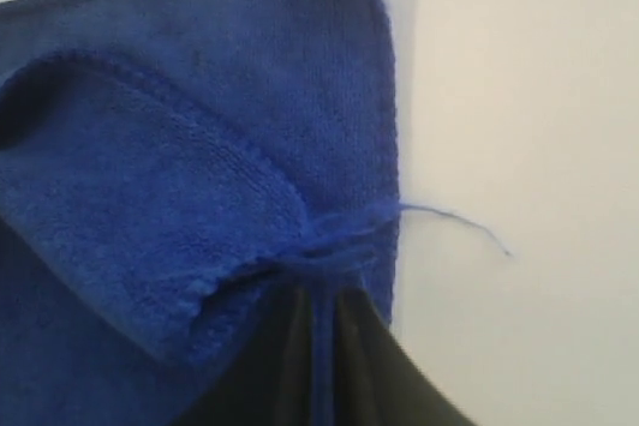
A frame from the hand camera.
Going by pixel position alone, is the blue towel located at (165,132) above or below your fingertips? In the frame, the blue towel located at (165,132) is above the fingertips.
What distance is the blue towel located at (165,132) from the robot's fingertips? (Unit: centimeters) It measures 7.1 cm.
